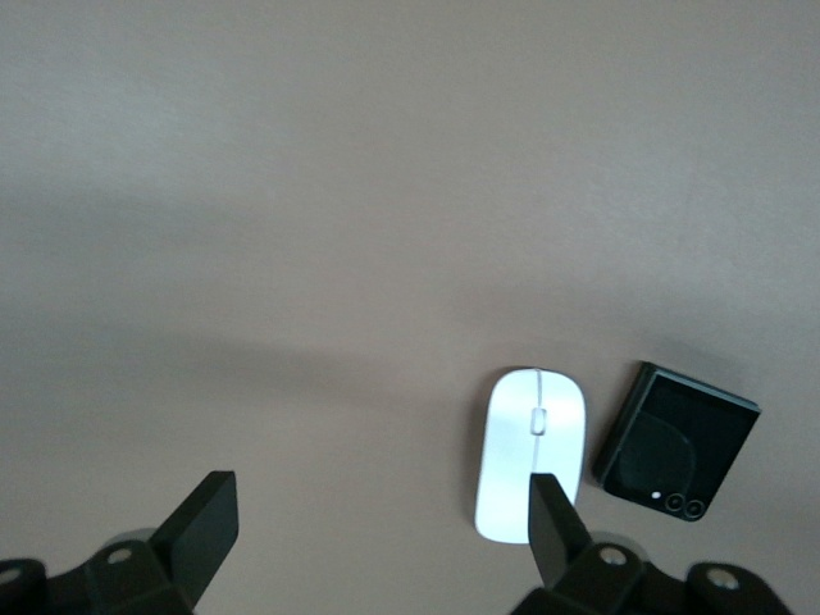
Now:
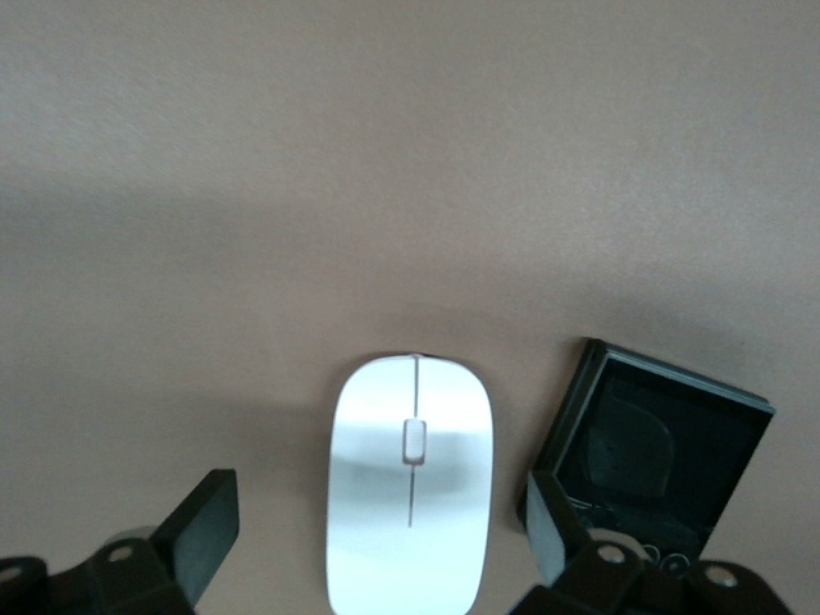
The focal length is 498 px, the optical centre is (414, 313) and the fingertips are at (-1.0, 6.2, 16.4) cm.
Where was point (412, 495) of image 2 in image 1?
[536, 454]
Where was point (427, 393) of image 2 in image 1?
[546, 392]
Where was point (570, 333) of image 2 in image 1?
[632, 357]
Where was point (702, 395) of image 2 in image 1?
[715, 399]
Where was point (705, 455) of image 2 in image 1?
[715, 437]
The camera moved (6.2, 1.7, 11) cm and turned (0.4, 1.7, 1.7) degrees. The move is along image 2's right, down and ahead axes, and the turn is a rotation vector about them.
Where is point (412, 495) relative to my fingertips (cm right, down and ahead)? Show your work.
Match in image 1: (536, 454)
Lens distortion: small
Without the rotation = (536, 454) rotated by (-0.4, -1.7, -1.7) degrees = (525, 453)
Parallax in x = 525 - 412 = 113 px
Pixels from centre = 525 - 414 = 111 px
Depth = (focal length * move right - pixels from centre * move ahead) / parallax = (498 * 6.2 - 111 * 11) / 113 = (3087.6 - 1221) / 113 = 1866.6 / 113 = 16.5 cm
Right of the camera = (x - centre x) * depth / focal length = (412 - 414) * 16.5 / 498 = -0.1 cm
Down from the camera = (y - centre y) * depth / focal length = (495 - 313) * 16.5 / 498 = 6.0 cm
From the fingertips = (right, down, depth) - fingertips = (-0.1, 6.0, 16.5) - (-1.0, 6.2, 16.4) = (0.9, -0.2, 0.1) cm
If I closed now, would that point be between the fingertips? yes
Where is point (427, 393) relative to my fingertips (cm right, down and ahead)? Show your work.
Match in image 1: (546, 392)
Lens distortion: small
Without the rotation = (546, 392) rotated by (-0.4, -1.7, -1.7) degrees = (533, 391)
Parallax in x = 533 - 427 = 106 px
Pixels from centre = 533 - 414 = 119 px
Depth = (focal length * move right - pixels from centre * move ahead) / parallax = (498 * 6.2 - 119 * 11) / 106 = (3087.6 - 1309) / 106 = 1778.6 / 106 = 16.8 cm
Right of the camera = (x - centre x) * depth / focal length = (427 - 414) * 16.8 / 498 = 0.4 cm
Down from the camera = (y - centre y) * depth / focal length = (393 - 313) * 16.8 / 498 = 2.7 cm
From the fingertips = (right, down, depth) - fingertips = (0.4, 2.7, 16.8) - (-1.0, 6.2, 16.4) = (1.4, -3.5, 0.4) cm
If I closed now, would that point be between the fingertips? no
